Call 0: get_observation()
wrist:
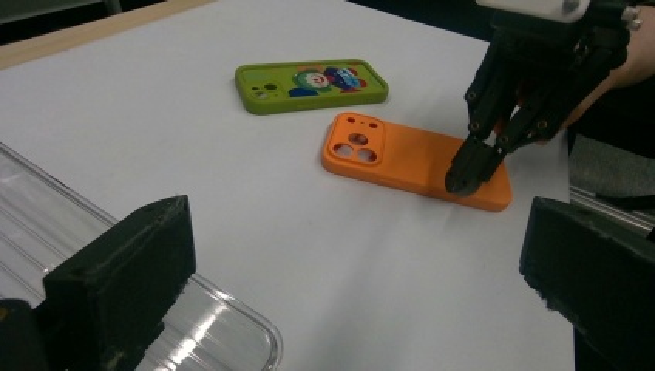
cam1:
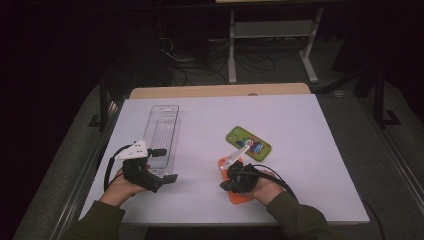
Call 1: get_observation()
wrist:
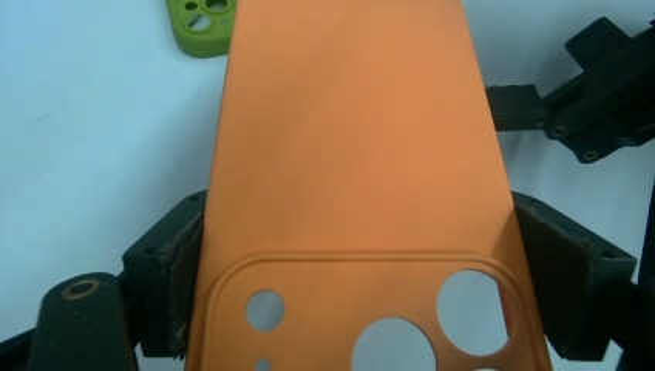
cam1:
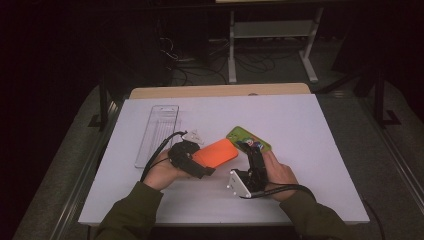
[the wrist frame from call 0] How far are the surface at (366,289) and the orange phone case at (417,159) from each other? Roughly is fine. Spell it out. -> twelve centimetres
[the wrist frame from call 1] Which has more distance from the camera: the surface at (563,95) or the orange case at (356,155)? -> the surface at (563,95)
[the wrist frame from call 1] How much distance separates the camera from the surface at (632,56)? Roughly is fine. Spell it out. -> thirteen centimetres
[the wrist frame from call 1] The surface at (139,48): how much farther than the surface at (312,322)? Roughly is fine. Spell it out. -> thirteen centimetres
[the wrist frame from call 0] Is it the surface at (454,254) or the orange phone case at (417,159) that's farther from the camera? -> the orange phone case at (417,159)
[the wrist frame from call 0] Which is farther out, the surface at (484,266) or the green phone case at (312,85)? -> the green phone case at (312,85)
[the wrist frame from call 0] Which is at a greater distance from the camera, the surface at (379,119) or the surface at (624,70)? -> the surface at (379,119)
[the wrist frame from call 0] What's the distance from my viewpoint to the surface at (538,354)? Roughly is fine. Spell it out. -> nineteen centimetres
